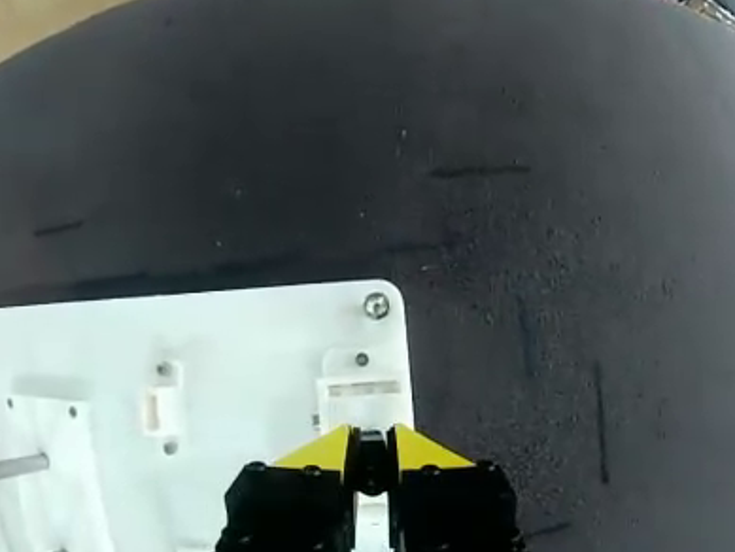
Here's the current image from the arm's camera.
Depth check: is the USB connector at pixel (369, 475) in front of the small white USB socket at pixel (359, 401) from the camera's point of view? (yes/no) Yes.
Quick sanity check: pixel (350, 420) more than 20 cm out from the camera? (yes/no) No.
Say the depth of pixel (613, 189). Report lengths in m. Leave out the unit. 0.164
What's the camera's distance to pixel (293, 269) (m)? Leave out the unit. 0.157
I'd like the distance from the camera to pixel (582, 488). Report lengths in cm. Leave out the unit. 13.5
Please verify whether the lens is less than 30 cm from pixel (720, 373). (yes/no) Yes.
